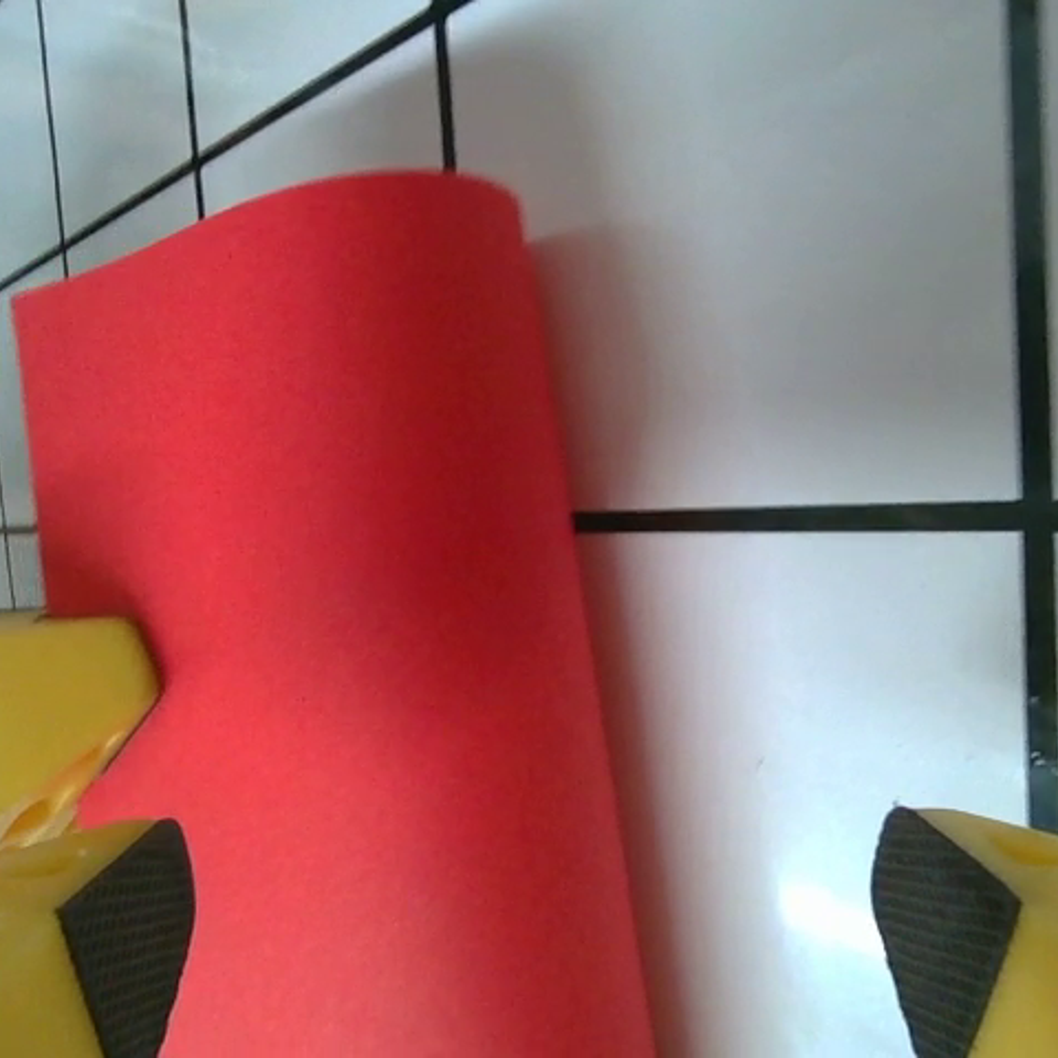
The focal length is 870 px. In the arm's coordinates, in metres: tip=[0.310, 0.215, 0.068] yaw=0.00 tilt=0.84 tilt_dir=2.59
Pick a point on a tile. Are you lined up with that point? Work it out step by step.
Tile: at (801, 684)
Where the gripper would land, going straight down: (786, 740)
Gap right in the image: about 0.003 m
Gap up in the image: about 0.009 m
Image right, in the arm's axes = (cos(yaw), sin(yaw)) = (cos(0.00), sin(0.00)) = (1.000, 0.000)
Image up, in the arm's axes = (-sin(yaw), cos(yaw)) = (0.000, 1.000)
Move = gap right * image right + gap up * image up = 0.003 * (1.000, 0.000) + 0.009 * (0.000, 1.000) = (0.003, 0.009) m
Target = tip + move = (0.310, 0.215) + (0.003, 0.009) = (0.313, 0.224) m
Length of the move = sqrt(0.003^2 + 0.009^2) = 0.009 m
Lined up (within 0.02 m)? 0.009 < 0.02, so yes
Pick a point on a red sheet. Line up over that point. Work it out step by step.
Red sheet: at (296, 446)
Where the gripper would land, going straight down: (786, 740)
Gap right in the image: about -0.054 m
Gap up in the image: about 0.047 m
Image right, in the arm's axes = (cos(yaw), sin(yaw)) = (cos(0.00), sin(0.00)) = (1.000, 0.000)
Image up, in the arm's axes = (-sin(yaw), cos(yaw)) = (0.000, 1.000)
Move = gap right * image right + gap up * image up = -0.054 * (1.000, 0.000) + 0.047 * (0.000, 1.000) = (-0.054, 0.047) m
Target = tip + move = (0.310, 0.215) + (-0.054, 0.047) = (0.256, 0.262) m
Length of the move = sqrt((-0.054)^2 + 0.047^2) = 0.072 m
Lined up already (within 0.02 m)? 0.072 >= 0.02, so no
